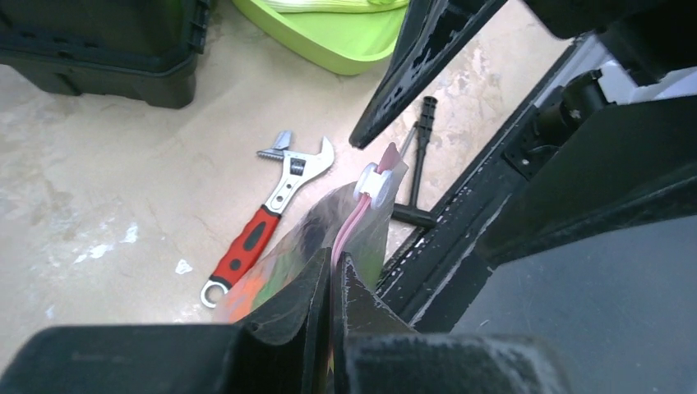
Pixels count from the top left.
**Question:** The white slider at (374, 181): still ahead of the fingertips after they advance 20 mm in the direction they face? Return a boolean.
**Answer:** false

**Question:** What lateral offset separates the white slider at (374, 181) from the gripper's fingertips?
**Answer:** right 15 mm

